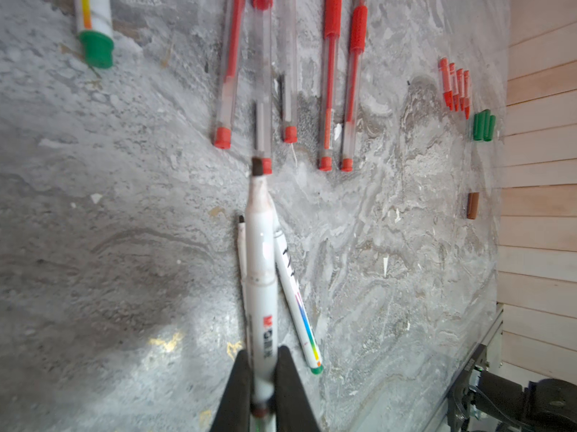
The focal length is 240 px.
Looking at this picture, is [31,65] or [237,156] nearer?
[31,65]

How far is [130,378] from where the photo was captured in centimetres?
9.6

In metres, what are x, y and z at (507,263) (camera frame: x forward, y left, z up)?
(0.676, -0.549, -0.114)

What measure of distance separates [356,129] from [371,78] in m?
0.048

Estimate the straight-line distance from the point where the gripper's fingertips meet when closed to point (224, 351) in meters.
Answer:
0.046

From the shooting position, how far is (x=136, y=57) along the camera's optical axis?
0.314 feet

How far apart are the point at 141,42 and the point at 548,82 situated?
2.783 ft

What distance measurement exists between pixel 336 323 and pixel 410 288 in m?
0.136

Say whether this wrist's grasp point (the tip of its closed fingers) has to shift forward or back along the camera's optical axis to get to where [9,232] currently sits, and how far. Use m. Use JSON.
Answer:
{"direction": "back", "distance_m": 0.021}

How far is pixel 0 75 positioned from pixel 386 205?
257 mm

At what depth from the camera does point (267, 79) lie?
0.462 feet

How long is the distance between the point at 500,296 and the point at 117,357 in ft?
2.876

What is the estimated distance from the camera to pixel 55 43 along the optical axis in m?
0.078

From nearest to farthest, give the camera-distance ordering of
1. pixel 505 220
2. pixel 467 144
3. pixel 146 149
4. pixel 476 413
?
pixel 146 149, pixel 467 144, pixel 476 413, pixel 505 220

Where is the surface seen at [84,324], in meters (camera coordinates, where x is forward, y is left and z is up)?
(0.085, 0.079, -0.039)

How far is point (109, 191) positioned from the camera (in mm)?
90

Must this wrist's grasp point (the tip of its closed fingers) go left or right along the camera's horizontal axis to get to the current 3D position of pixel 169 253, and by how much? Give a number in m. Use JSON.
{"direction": "left", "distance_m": 0.044}

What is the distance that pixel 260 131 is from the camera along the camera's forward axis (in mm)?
134

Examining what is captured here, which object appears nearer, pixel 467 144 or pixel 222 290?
pixel 222 290

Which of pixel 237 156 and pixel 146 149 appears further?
pixel 237 156

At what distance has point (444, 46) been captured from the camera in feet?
1.082

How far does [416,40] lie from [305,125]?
0.200 metres

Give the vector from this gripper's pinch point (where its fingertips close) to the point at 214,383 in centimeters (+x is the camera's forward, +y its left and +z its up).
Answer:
(3.2, 2.9, -3.0)

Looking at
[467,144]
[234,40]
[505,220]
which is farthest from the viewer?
[505,220]

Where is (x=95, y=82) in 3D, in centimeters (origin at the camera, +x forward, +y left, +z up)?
(8.6, 7.4, 4.8)

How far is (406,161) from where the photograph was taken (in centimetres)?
26.9

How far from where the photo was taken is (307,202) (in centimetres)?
16.9
